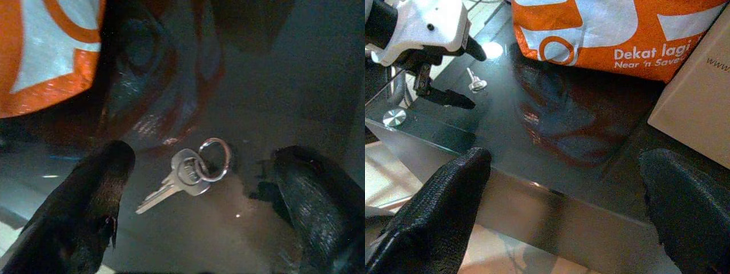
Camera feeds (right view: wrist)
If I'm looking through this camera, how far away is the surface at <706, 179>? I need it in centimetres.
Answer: Roughly 7.1 cm from the viewpoint.
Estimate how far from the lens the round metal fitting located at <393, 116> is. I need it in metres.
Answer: Around 0.298 m.
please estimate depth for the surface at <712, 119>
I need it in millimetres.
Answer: Roughly 270 mm from the viewpoint.
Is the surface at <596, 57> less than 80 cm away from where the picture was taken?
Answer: yes
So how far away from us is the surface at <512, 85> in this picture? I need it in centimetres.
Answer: 34.9 cm, roughly.
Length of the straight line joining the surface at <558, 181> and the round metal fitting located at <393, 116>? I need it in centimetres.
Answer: Straight line: 22.9 cm.
